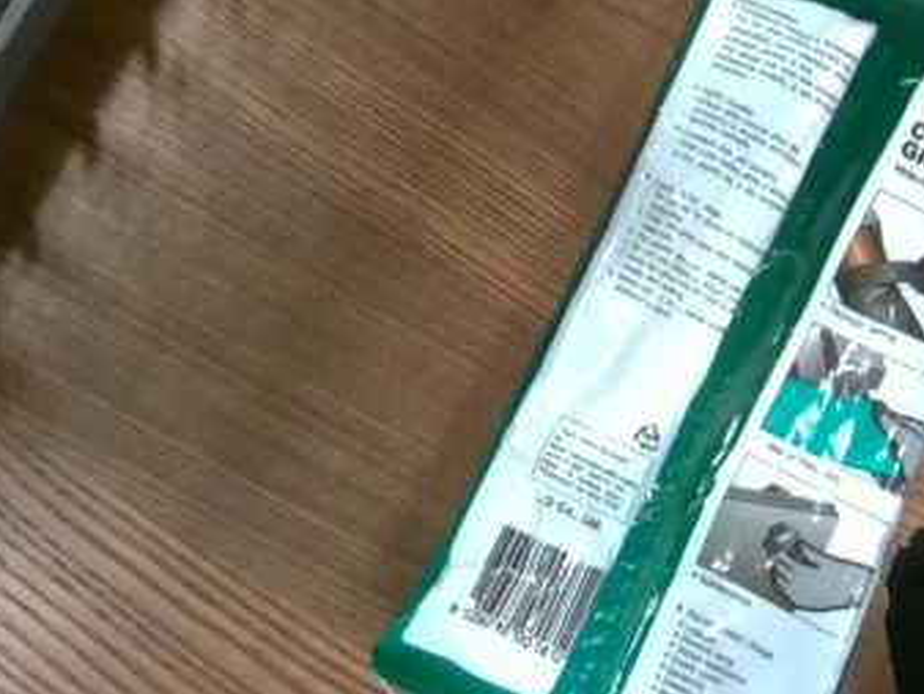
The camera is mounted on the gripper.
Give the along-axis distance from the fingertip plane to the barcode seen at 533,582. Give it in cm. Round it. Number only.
13
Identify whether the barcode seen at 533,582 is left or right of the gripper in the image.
right
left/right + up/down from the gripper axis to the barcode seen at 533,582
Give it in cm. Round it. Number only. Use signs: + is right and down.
[3, 13]
